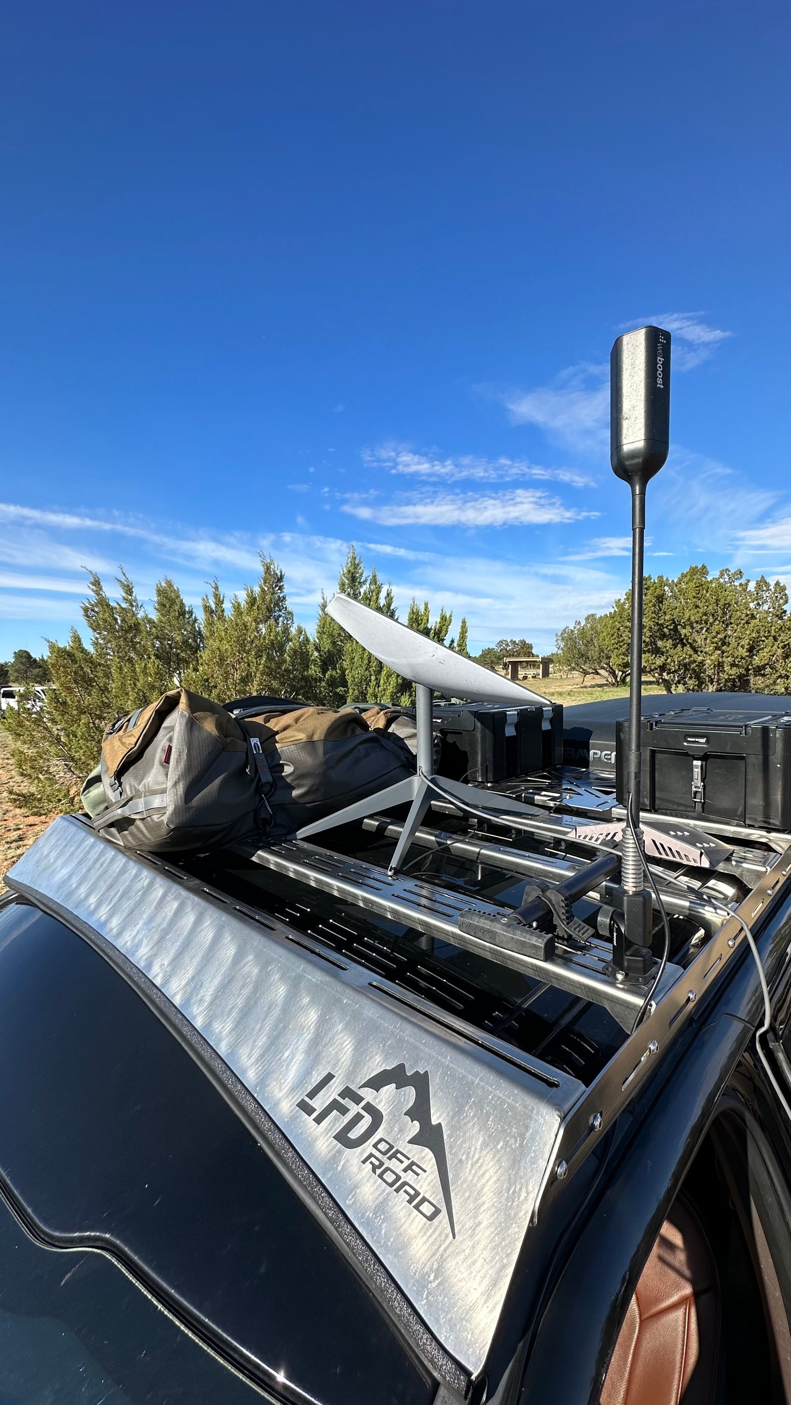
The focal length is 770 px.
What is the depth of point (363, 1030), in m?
0.865
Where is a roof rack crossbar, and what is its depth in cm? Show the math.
Position in the image: (444, 923)
Edge pixels: (234, 847), (659, 995)
Span in the image = sqrt((659 - 234)^2 + (995 - 847)^2) = 450 px
Real span ≈ 68.7 cm
Distance from the camera = focal length * real span / span in the image = 770 * 68.7 / 450 = 117.6 cm
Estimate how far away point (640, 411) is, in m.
0.996
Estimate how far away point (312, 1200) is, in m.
0.778
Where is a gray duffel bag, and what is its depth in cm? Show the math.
Position in the image: (234, 773)
Edge pixels: (84, 787), (411, 753)
Span in the image = sqrt((411 - 84)^2 + (787 - 753)^2) = 329 px
Real span ≈ 67.8 cm
Distance from the camera = focal length * real span / span in the image = 770 * 67.8 / 329 = 158.7 cm
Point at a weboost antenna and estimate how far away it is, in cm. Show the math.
Position in the image: (638, 468)
Edge pixels: (633, 974), (644, 328)
Span in the image = sqrt((644 - 633)^2 + (974 - 328)^2) = 646 px
Real span ≈ 83.9 cm
Distance from the camera = focal length * real span / span in the image = 770 * 83.9 / 646 = 100.0 cm
